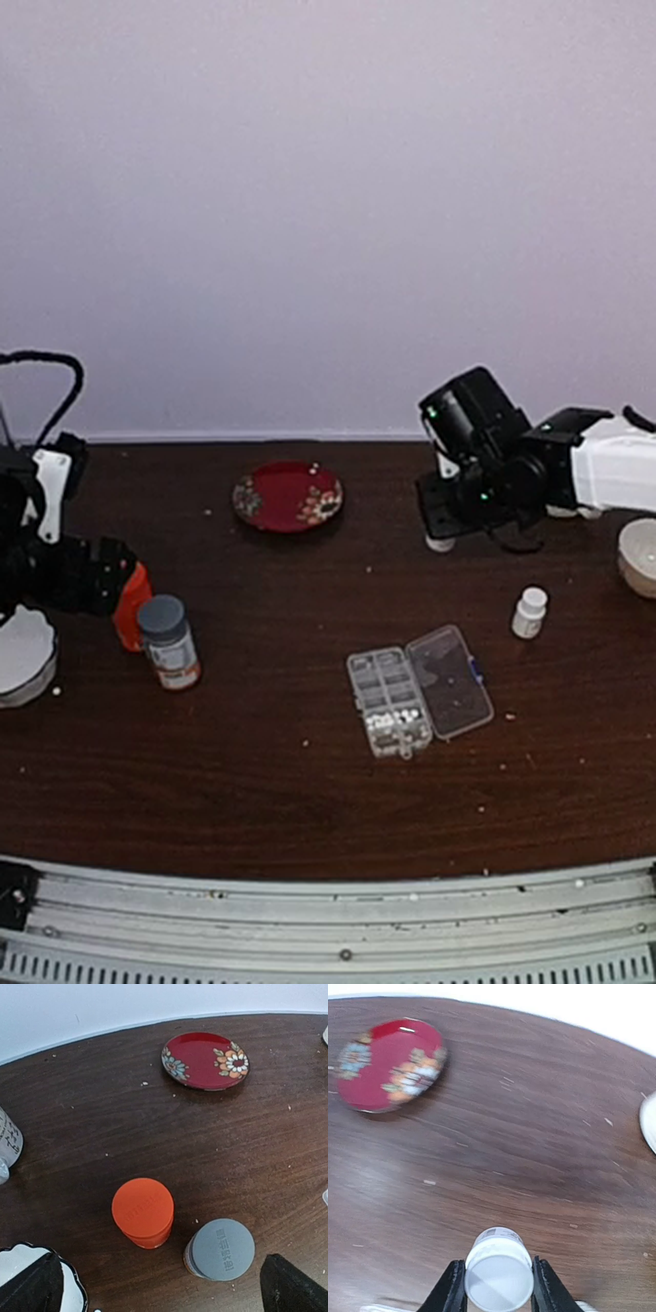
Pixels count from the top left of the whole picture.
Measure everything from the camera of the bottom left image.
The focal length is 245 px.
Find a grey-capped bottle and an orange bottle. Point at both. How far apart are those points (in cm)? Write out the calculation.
Grey-capped bottle: at (219, 1249), depth ≈ 17.7 cm
Orange bottle: at (143, 1212), depth ≈ 19.5 cm
Offset in the image plane ≈ 6.6 cm
Depth offset = 19.5 − 17.7 = 1.8 cm
Straight-line distance = √(offset in the image plane² + depth offset²) = √(6.6² + 1.8²) = 6.8 cm
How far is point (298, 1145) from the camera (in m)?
0.34
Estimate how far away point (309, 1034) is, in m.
0.49
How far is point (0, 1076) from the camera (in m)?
0.43
